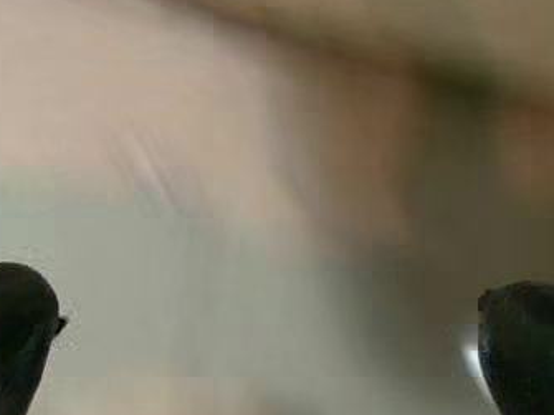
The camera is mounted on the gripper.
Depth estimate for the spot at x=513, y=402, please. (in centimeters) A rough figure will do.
I'd say 9 centimeters.
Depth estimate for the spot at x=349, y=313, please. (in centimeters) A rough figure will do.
I'd say 79 centimeters.
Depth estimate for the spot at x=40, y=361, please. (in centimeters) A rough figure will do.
I'd say 9 centimeters.
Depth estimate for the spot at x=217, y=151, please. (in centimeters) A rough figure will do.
I'd say 77 centimeters.
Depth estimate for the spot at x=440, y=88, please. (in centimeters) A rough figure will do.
I'd say 88 centimeters.
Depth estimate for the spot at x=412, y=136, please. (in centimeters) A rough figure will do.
I'd say 86 centimeters.
